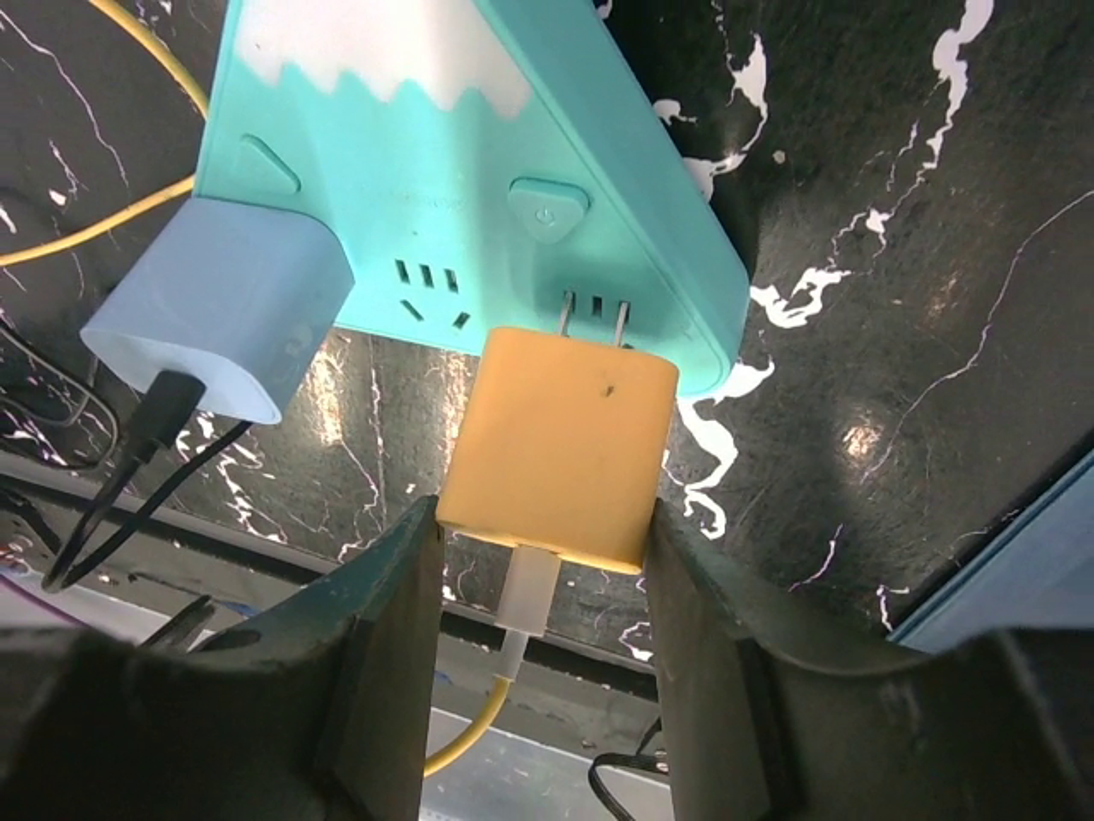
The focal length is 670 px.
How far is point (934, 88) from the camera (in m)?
0.136
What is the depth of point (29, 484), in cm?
40.8
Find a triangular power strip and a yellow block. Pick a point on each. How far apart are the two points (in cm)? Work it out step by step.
Triangular power strip: pixel (484, 154), depth: about 12.6 cm
Yellow block: pixel (564, 431), depth: about 13.0 cm
Difference across the image: about 5.5 cm
Depth difference = 13.0 - 12.6 = 0.4 cm
Total distance = sqrt(difference across the image^2 + depth difference^2) = sqrt(5.5^2 + 0.4^2) = 5.5 cm
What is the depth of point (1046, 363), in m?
0.171
